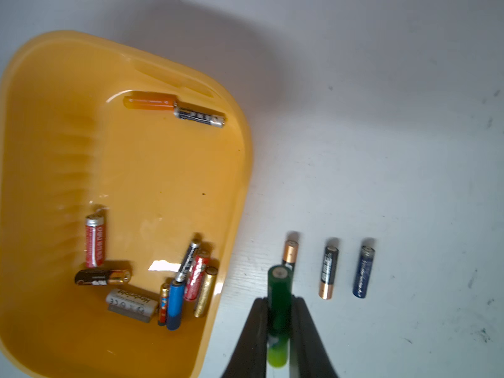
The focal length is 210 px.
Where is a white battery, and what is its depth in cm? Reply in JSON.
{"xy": [121, 298], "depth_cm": 21.0}
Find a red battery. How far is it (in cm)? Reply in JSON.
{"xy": [201, 260], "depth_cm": 20.5}
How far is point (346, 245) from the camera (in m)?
0.214
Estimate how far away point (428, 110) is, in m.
0.193
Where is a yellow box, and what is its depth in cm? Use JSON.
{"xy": [85, 154], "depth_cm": 19.2}
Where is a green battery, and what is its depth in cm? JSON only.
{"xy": [280, 273], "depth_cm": 8.6}
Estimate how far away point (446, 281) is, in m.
0.220
